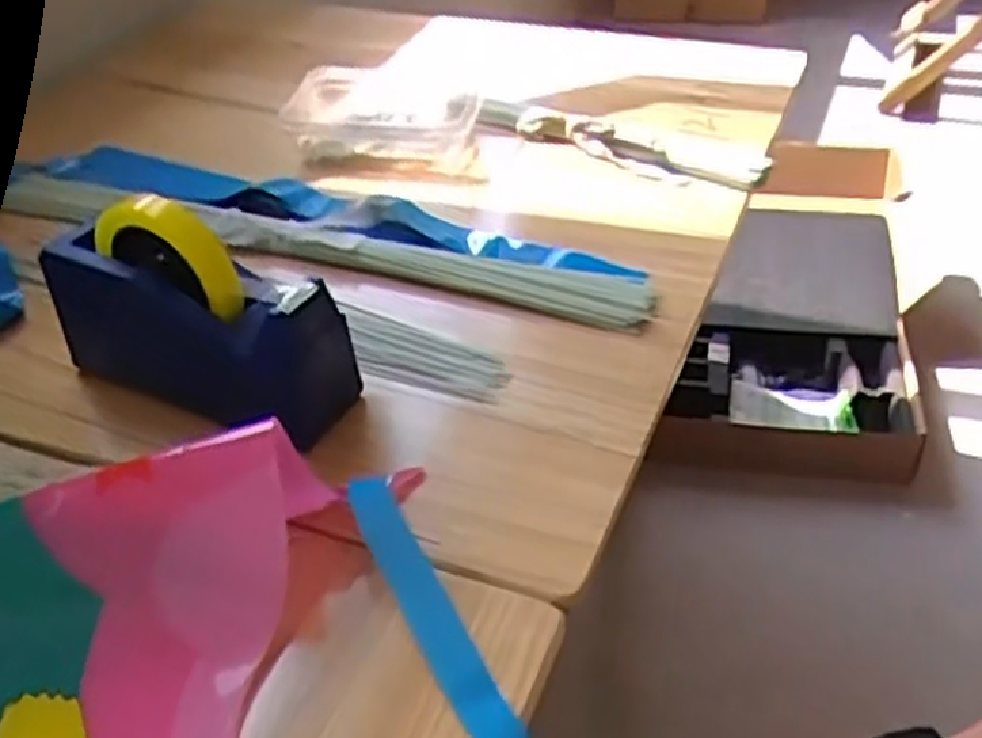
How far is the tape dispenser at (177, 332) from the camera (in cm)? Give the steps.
Endpoints: (38, 253), (360, 375)
True span: about 22.1 cm
Span in pixels = sqrt((360 - 38)^2 + (375 - 253)^2) = 344 px
Focal length: about 990 px
Depth = focal length * true span / span in pixels = 990 * 22.1 / 344 = 63.6 cm
